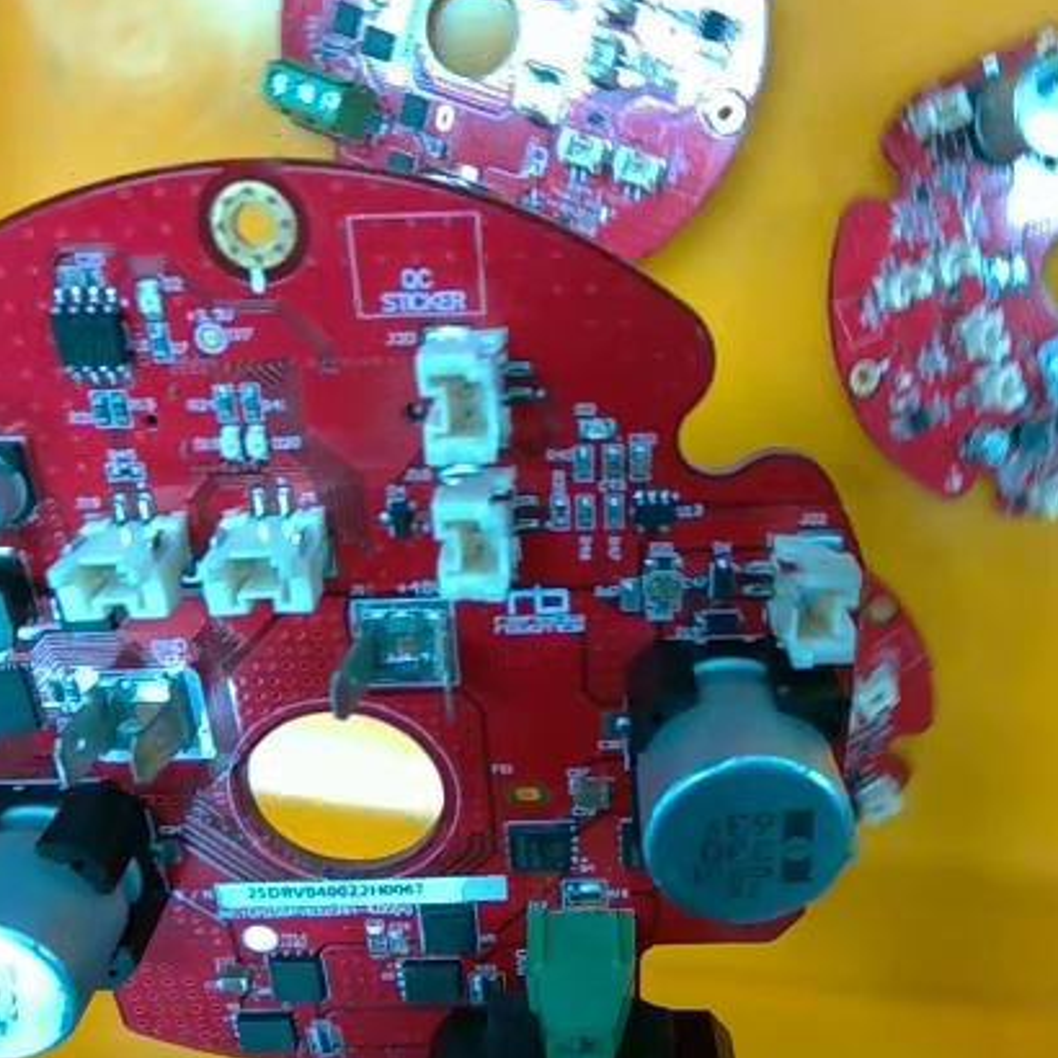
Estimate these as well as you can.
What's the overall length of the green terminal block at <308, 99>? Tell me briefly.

2.1 centimeters, roughly.

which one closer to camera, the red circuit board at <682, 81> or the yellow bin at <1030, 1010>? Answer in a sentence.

It looks like the red circuit board is nearer.

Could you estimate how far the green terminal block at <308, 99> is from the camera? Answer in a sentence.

That's 18.3 centimeters.

